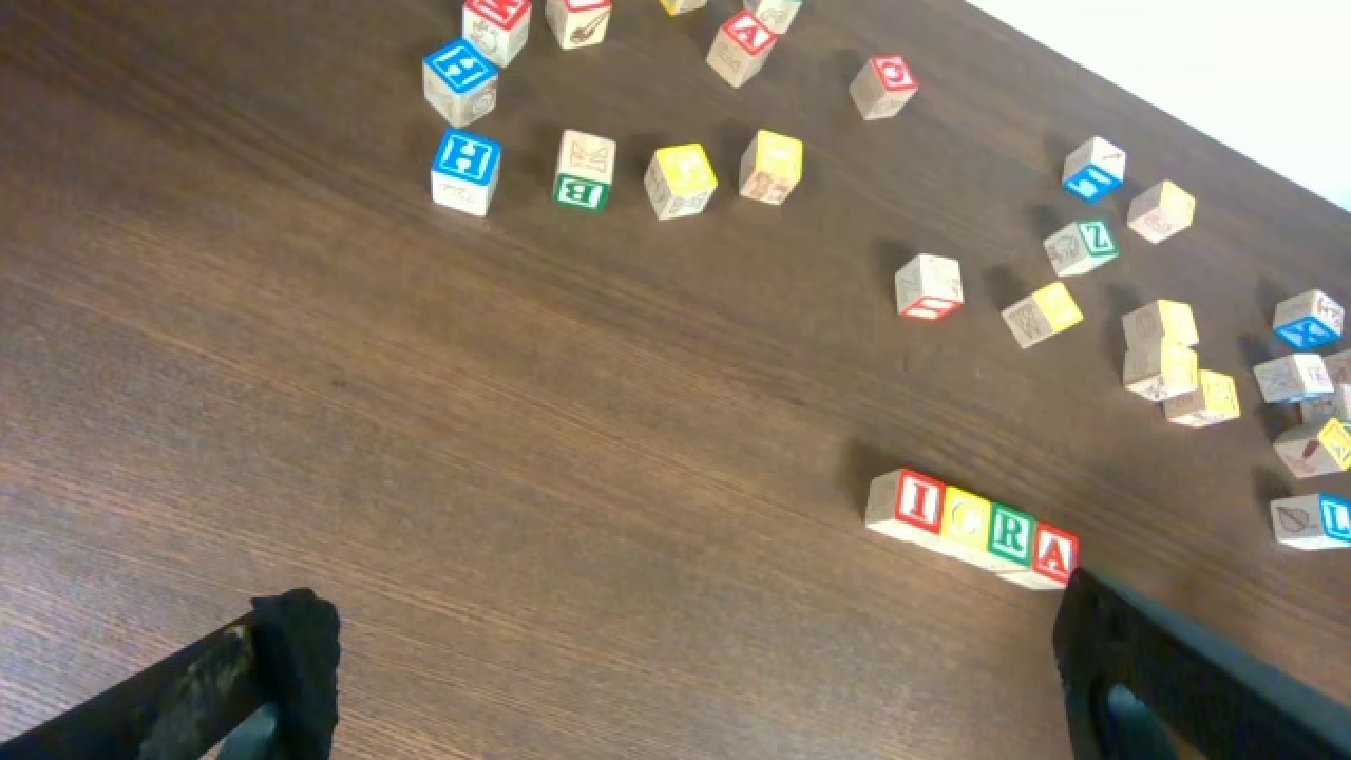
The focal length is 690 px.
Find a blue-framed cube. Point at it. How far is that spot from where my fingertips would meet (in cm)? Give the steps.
Where the fingertips would meet: at (669, 624), depth ≈ 9.5 cm
Blue-framed cube: at (467, 165), depth ≈ 36.1 cm
Ahead = object depth − fingertip depth = 36.1 − 9.5 = 26.6 cm
Right of the fingertips ≈ -11.0 cm
Down from the fingertips ≈ -14.8 cm
Straight-line distance = √(ahead² + right² + down²) = √(26.6² + (-11.0)² + (-14.8)²) = 32.4 cm
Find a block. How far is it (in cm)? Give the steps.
Location: (457, 70)
Edge pixels: (435, 108), (484, 58)
Apparent size = √((484 − 435)² + (108 − 58)²) = 70 px
Physical size ≈ 4.0 cm
Distance = focal length × physical size / apparent size = 690 × 4.0 / 70 = 39.4 cm
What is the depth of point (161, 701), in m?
0.07
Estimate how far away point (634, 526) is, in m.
0.36
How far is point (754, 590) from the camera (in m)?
0.36
